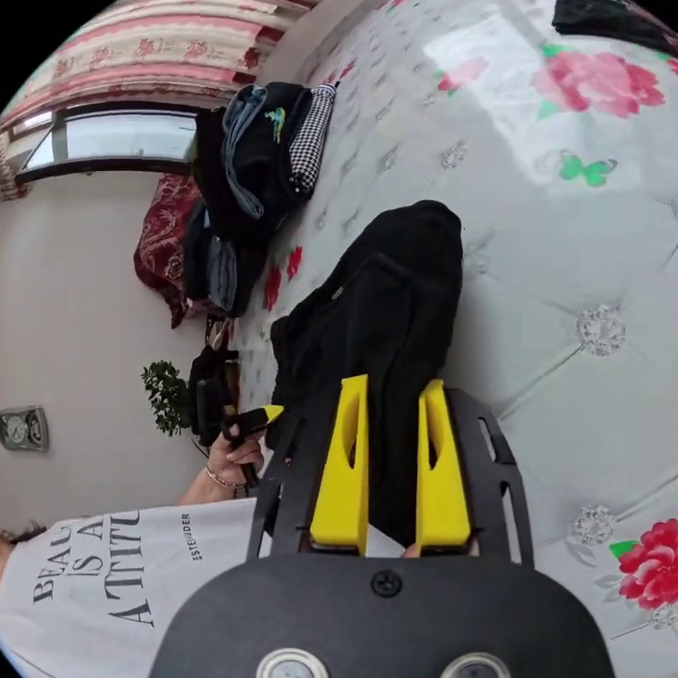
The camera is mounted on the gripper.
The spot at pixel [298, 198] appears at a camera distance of 25 inches.
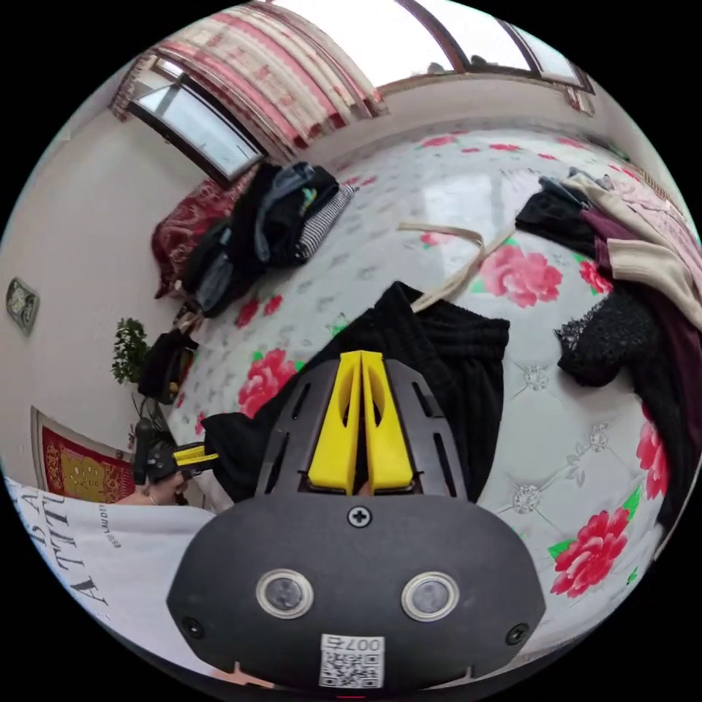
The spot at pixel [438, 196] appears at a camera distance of 19 inches.
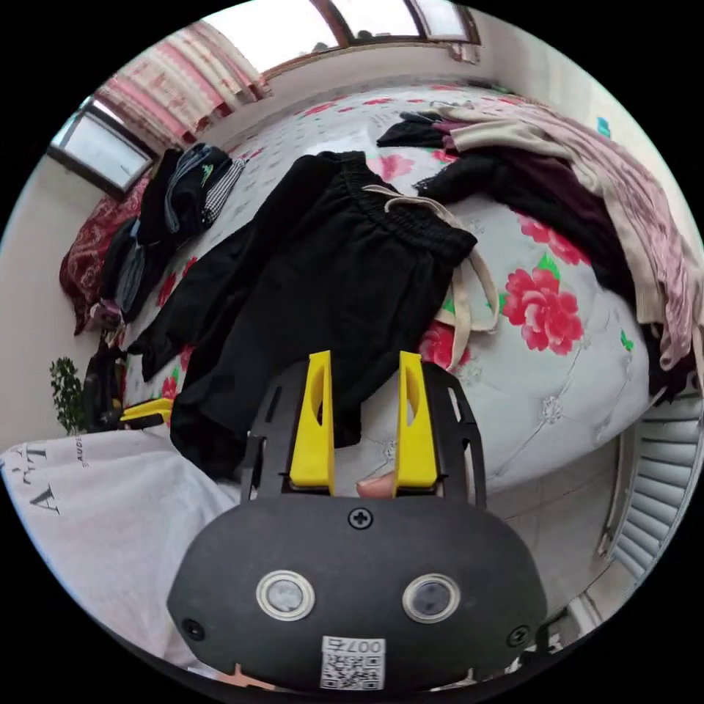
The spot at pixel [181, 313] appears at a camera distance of 16 inches.
